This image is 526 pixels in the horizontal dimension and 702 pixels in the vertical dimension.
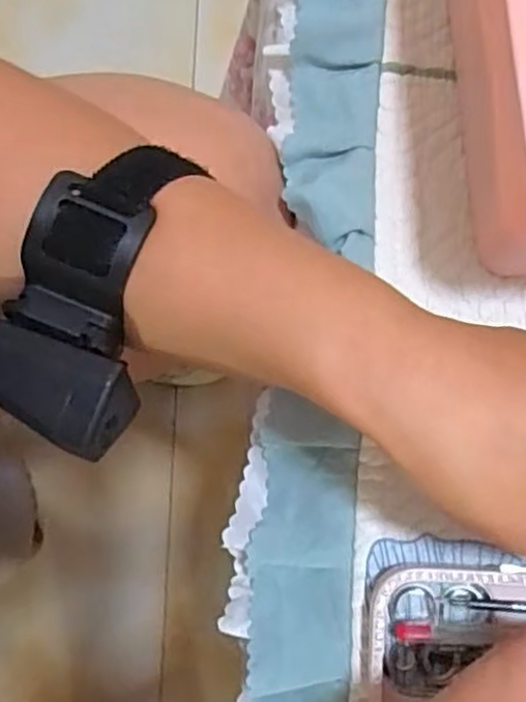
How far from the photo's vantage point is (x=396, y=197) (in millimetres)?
330

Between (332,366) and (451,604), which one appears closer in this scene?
(332,366)

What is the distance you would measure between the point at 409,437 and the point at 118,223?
0.116m

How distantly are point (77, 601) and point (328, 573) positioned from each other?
1.784ft

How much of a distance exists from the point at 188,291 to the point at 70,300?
0.047m

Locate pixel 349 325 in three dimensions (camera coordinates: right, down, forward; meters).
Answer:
(0.026, -0.008, 0.209)

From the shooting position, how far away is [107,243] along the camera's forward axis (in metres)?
0.232

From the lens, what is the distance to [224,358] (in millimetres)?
236

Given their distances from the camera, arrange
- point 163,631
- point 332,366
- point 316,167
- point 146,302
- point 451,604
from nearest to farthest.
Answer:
point 332,366
point 146,302
point 451,604
point 316,167
point 163,631

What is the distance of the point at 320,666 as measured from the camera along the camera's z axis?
289 mm

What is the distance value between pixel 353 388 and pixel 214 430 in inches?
23.26

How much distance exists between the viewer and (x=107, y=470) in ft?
2.635

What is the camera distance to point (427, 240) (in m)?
0.327

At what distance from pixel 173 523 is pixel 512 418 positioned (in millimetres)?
623

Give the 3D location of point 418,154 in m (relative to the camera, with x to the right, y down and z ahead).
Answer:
(0.076, -0.095, 0.338)

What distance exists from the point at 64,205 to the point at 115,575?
2.024 ft

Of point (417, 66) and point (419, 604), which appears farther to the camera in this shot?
point (417, 66)

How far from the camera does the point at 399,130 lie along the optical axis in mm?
341

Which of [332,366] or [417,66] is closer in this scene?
[332,366]

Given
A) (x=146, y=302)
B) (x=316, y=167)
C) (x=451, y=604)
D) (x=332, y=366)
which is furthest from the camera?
(x=316, y=167)

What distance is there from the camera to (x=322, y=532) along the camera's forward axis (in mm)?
304

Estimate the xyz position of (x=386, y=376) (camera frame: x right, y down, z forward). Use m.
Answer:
(0.037, 0.007, 0.209)

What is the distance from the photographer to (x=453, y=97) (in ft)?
1.141
